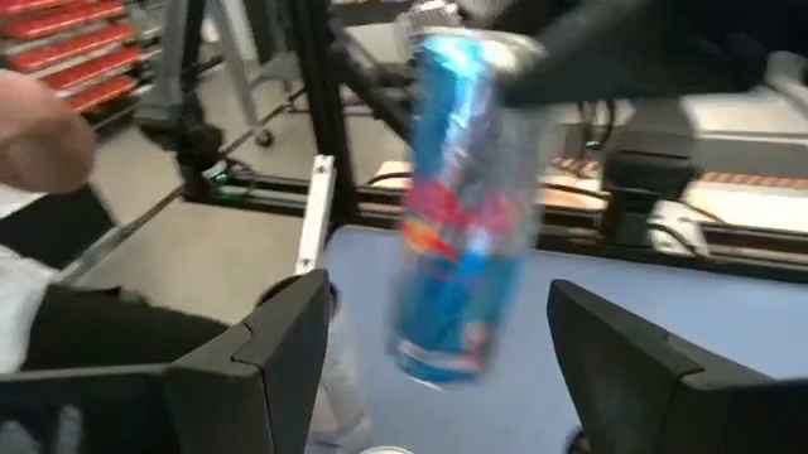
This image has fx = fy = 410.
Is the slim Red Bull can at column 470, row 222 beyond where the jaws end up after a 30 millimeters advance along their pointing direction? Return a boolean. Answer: true
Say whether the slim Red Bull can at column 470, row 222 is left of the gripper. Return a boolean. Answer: false
